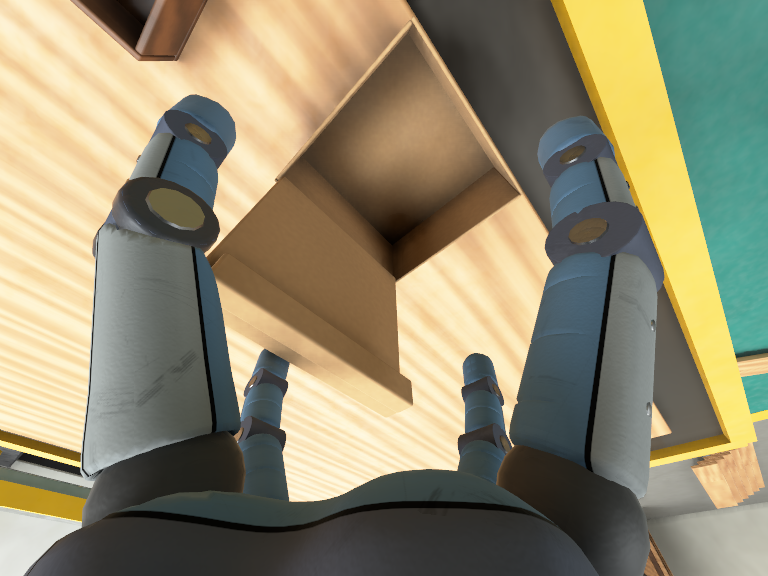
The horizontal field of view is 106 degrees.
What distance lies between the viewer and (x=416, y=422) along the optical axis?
2.314 feet

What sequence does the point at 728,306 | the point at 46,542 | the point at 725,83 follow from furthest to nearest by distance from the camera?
the point at 46,542 > the point at 728,306 > the point at 725,83

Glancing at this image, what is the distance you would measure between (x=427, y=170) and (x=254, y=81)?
0.197m

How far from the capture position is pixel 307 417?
2.302 ft

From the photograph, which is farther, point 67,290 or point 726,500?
point 726,500

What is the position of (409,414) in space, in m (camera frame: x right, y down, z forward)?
(0.060, 0.300, 0.682)

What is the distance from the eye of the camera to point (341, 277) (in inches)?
9.32

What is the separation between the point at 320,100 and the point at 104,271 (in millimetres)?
310

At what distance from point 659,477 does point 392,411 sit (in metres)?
4.330

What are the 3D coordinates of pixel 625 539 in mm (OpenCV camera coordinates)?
(29, 31, 35)

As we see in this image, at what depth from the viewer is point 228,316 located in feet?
0.479

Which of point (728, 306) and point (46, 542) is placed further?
point (46, 542)

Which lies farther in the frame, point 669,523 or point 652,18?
point 669,523

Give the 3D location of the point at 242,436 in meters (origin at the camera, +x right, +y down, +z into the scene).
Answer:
(-0.058, 0.061, 0.118)

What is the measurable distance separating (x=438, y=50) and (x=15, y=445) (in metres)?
1.456

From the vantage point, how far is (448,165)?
327 millimetres

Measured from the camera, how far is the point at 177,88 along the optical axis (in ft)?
0.954

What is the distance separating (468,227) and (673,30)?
1176 mm

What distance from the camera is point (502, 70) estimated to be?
0.297 m

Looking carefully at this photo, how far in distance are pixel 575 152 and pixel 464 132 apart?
0.857ft

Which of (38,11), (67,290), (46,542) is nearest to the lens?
(38,11)

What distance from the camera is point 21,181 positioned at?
0.354m

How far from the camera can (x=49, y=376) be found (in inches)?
24.24
